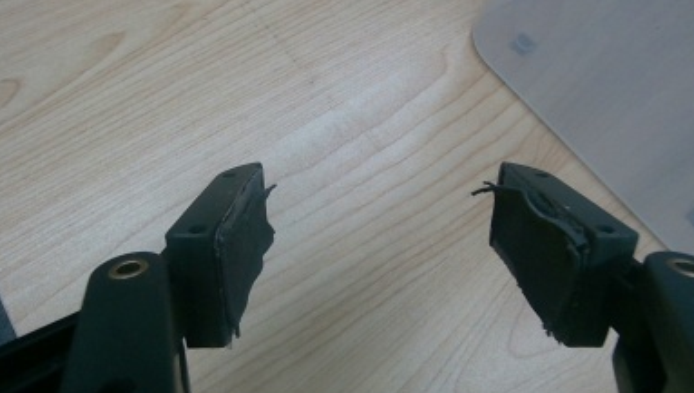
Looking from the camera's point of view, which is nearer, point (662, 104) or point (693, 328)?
point (693, 328)

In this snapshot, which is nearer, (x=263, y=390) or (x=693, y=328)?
(x=693, y=328)

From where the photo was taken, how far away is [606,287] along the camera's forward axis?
0.07 m

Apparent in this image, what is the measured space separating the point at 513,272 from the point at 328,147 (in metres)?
0.11

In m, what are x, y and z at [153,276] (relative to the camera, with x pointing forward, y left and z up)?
(0.070, 0.034, -0.014)

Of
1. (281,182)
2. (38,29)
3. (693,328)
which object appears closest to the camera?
(693,328)

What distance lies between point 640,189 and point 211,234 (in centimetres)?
19.4

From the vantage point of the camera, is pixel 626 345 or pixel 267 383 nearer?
pixel 626 345

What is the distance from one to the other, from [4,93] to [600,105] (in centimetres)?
28.4

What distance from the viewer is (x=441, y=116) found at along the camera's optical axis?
0.19 meters

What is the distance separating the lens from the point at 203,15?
0.20m

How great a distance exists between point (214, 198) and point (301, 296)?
77 mm

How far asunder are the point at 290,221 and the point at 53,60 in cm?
14.0

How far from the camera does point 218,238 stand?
0.248 feet

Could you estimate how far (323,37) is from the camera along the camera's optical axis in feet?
0.66

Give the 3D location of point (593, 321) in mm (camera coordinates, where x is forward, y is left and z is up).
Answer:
(77, -49, -25)

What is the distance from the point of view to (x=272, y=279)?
0.16 metres

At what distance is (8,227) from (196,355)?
0.309ft

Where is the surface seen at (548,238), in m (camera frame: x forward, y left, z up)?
(0.081, -0.042, -0.009)

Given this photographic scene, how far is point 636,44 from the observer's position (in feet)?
0.70

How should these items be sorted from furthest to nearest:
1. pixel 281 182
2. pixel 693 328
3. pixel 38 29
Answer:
pixel 38 29 → pixel 281 182 → pixel 693 328

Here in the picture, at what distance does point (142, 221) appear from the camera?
16.2 cm

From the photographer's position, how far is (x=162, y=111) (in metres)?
0.18
